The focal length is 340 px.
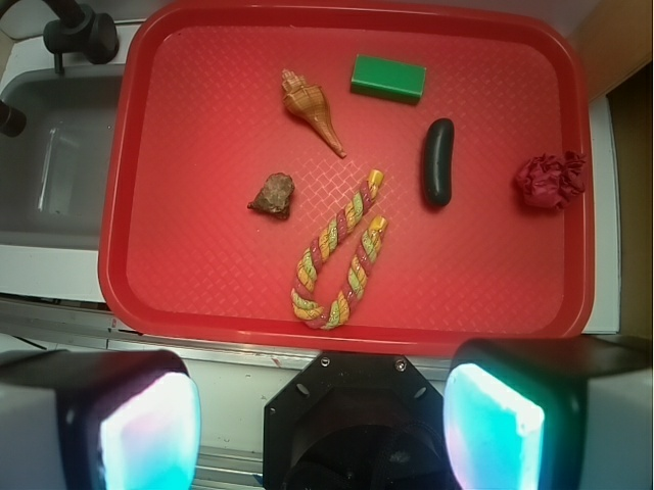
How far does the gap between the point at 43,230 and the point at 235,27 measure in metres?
0.270

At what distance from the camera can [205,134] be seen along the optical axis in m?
0.298

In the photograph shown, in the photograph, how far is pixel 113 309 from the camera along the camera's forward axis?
0.276 metres

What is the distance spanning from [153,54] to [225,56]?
0.071m

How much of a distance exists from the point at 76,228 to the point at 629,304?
0.507 meters

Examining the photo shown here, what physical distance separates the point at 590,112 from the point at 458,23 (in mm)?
148

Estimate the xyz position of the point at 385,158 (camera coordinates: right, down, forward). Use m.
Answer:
(0.065, -0.079, 0.291)

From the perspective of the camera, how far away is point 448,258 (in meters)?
0.281

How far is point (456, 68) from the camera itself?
0.298 m

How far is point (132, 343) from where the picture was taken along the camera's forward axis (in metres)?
0.292

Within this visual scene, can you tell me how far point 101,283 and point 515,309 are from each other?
1.149 feet

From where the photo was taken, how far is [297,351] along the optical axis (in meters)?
0.281

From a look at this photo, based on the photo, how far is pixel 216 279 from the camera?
0.286 metres

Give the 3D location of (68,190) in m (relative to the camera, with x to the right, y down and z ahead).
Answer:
(-0.235, -0.058, 0.314)

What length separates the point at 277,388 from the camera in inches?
11.09

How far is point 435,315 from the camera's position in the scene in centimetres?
27.6

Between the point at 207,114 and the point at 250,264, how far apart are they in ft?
0.464

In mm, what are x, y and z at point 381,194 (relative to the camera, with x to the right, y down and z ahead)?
(61, -47, 287)
